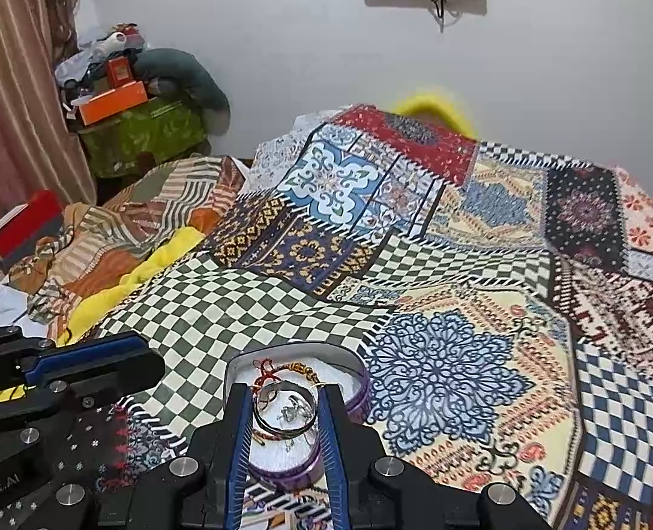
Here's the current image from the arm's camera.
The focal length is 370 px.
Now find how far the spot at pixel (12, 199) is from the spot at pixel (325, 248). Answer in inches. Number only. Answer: 65.0
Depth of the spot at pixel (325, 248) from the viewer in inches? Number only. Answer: 17.8
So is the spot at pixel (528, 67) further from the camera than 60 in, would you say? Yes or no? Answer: no
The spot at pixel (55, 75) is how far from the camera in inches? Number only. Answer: 50.1
